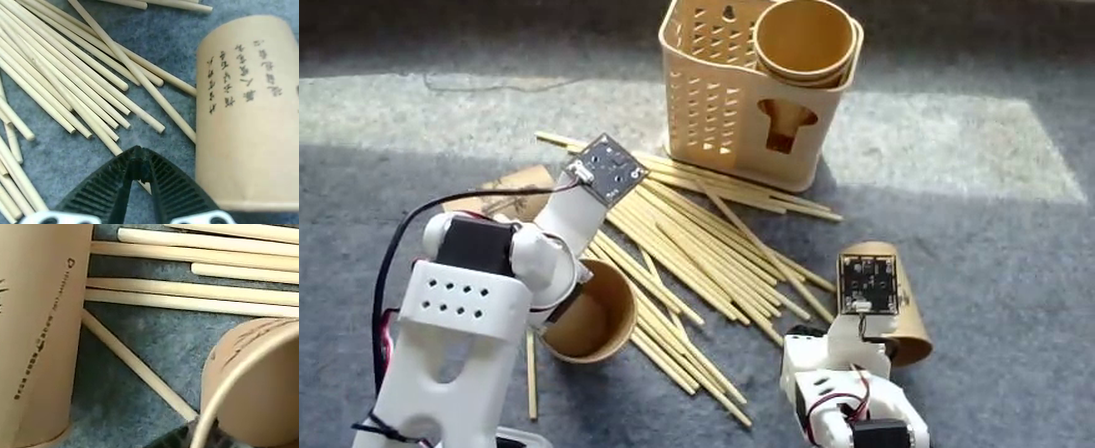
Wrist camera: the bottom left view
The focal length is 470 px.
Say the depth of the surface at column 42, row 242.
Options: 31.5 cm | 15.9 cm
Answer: 15.9 cm
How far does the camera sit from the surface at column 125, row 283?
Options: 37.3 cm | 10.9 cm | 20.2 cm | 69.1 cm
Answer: 20.2 cm
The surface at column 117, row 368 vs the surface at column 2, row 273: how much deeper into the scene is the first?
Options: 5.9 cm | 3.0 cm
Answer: 5.9 cm
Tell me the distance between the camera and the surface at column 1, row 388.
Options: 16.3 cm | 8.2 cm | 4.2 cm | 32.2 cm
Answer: 16.3 cm
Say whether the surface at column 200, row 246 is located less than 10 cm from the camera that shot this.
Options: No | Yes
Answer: No
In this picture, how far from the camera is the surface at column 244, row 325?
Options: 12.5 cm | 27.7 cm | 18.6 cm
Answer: 18.6 cm
